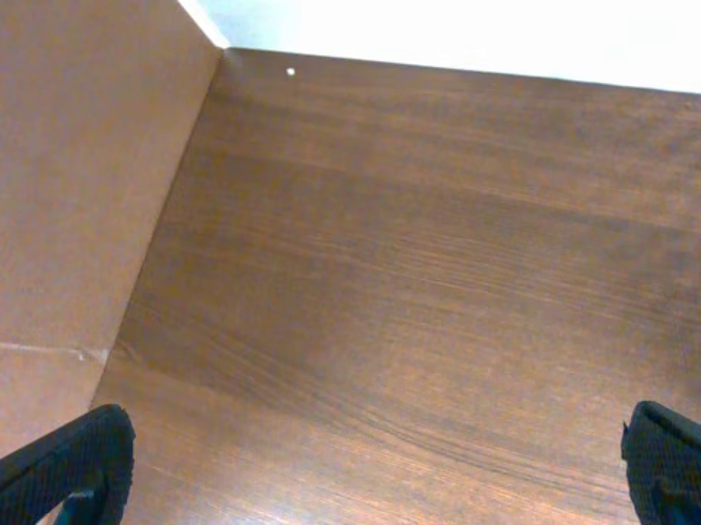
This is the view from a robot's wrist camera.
Is pixel <46, 101> at less than 8.7 in from the camera?

Nope

distance from pixel <470, 161> to pixel <46, 101>?

Roughly 16.5 in

the depth at pixel <181, 302>?

Roughly 22.8 in

What's the range from the camera to pixel <470, 161>?

Roughly 20.3 in

i need the depth for pixel <654, 114>

Roughly 18.4 in

